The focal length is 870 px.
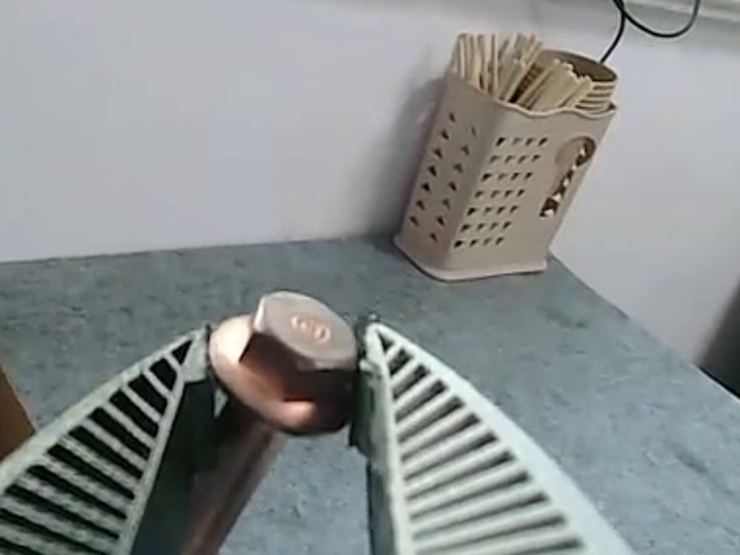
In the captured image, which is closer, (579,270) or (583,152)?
(583,152)

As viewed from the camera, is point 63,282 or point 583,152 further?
point 583,152

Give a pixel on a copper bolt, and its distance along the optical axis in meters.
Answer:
(267, 371), 0.116 meters

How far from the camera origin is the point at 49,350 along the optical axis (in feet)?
1.622

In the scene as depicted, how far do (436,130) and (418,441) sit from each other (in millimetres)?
617

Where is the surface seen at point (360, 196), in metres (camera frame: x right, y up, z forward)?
(-0.008, 0.066, 0.715)

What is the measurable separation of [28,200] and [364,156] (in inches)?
10.51

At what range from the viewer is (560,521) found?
90 mm

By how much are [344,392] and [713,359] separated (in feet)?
4.183

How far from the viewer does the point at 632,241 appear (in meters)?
0.969

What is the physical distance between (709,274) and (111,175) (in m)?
0.816

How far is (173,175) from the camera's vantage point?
0.591m

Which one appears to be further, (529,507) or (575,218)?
(575,218)

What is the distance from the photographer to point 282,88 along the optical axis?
60.3 cm

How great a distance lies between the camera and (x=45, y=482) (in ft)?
0.306

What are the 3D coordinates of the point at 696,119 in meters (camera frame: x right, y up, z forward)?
(0.320, 0.158, 0.904)

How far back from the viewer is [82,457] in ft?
0.319

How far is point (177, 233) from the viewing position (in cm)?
62.2
